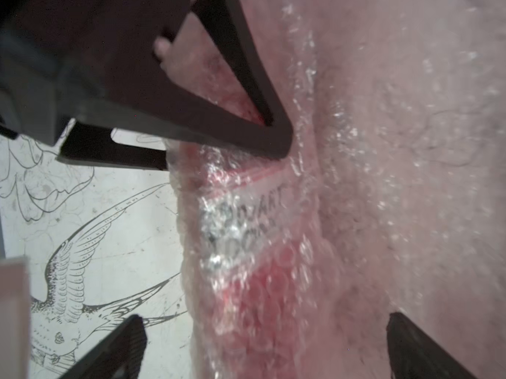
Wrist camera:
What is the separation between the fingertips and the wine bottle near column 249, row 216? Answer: 41mm
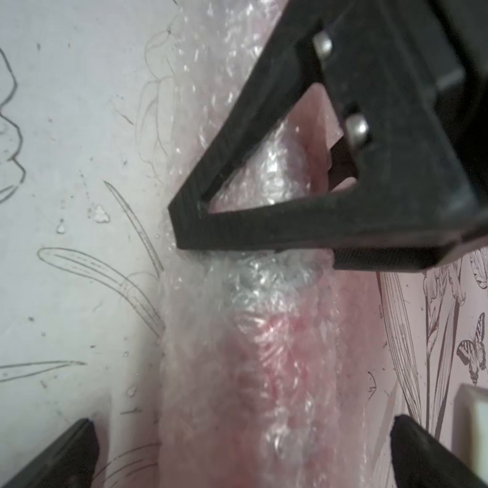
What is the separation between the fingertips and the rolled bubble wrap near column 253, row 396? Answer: 14mm
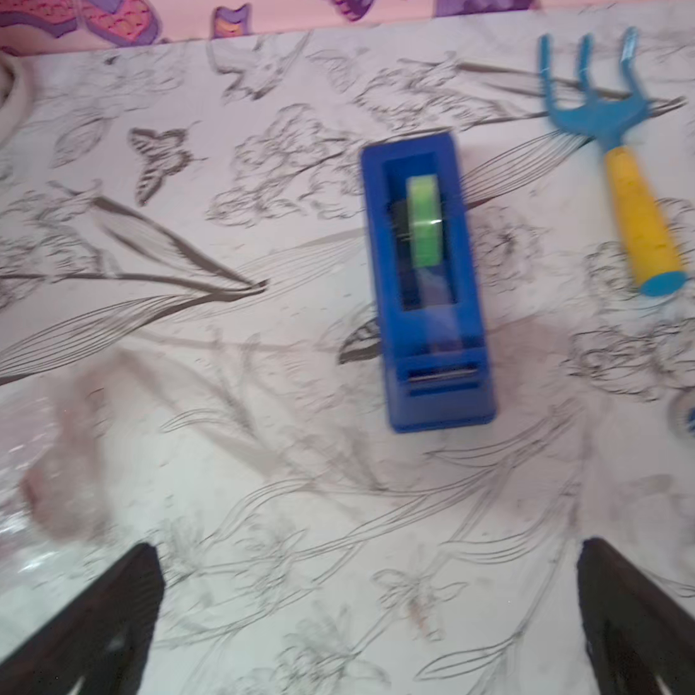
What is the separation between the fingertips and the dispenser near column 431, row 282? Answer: 159mm
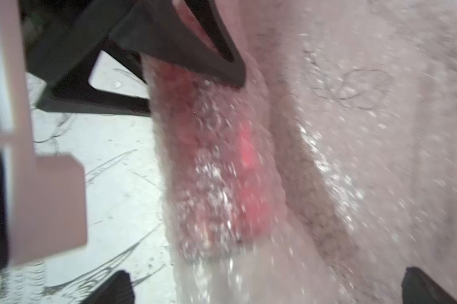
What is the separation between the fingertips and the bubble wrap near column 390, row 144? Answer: 135mm
